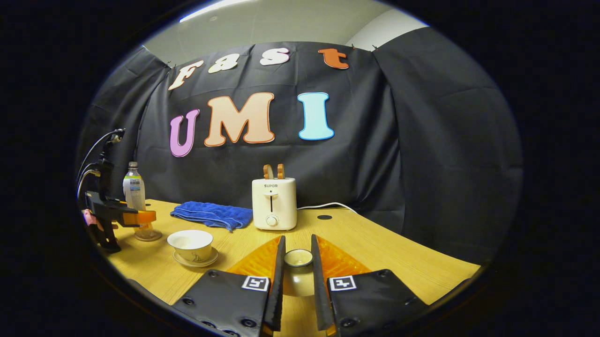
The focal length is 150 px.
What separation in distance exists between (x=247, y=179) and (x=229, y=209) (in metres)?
0.24

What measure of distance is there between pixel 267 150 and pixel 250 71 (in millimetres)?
632

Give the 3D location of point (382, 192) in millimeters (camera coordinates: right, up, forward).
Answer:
(424, -120, 684)

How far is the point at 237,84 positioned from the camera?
0.72 m

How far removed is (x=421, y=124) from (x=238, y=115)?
0.92 meters

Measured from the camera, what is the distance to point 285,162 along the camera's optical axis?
30.05 inches

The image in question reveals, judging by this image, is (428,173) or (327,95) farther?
(327,95)

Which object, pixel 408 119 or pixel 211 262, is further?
pixel 408 119

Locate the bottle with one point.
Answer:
[134,196]

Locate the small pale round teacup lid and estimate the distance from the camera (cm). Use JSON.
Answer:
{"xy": [297, 258], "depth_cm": 11.2}

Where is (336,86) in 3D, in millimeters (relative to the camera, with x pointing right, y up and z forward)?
(218, 572, 745)

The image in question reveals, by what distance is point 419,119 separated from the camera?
0.50m

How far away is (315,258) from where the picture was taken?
0.324ft

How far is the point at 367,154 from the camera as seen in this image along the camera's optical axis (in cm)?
70.5

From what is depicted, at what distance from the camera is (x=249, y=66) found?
738 millimetres

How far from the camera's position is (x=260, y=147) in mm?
749

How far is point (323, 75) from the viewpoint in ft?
2.47

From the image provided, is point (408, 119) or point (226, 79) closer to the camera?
point (408, 119)

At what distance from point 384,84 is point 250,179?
103.6cm
